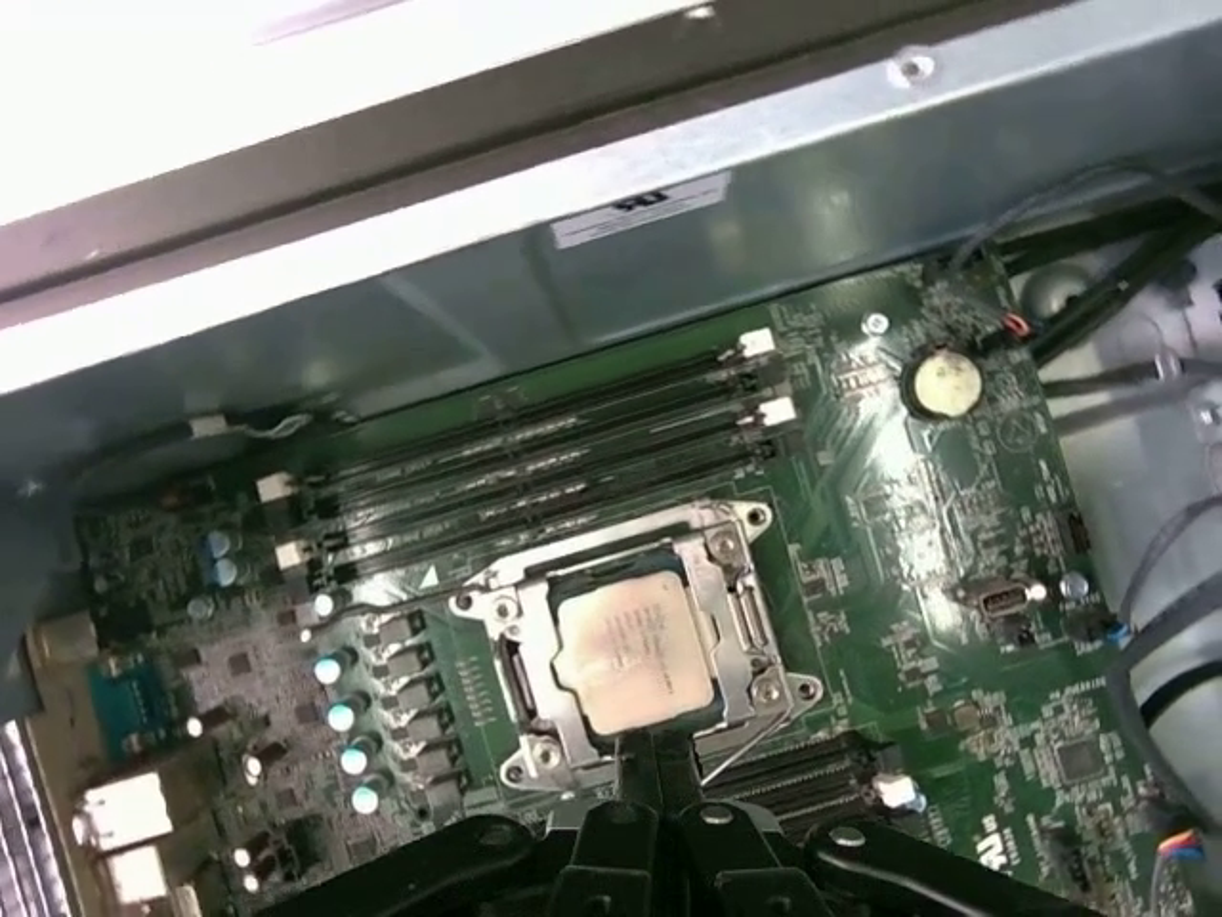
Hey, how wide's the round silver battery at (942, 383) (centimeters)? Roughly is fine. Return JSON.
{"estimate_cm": 2}
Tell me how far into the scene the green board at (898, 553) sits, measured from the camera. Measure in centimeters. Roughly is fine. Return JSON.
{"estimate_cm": 23}
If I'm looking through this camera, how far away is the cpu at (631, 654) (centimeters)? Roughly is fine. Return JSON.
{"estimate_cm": 23}
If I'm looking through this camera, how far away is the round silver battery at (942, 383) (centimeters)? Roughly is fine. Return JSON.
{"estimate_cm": 23}
